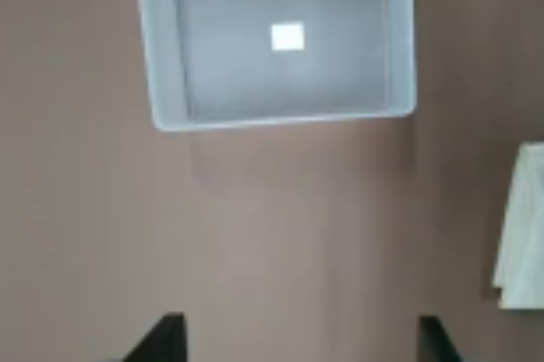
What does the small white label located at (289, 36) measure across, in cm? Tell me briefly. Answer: Maybe 4.5 centimetres.
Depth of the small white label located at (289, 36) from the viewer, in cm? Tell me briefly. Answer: I'd estimate 56.5 centimetres.
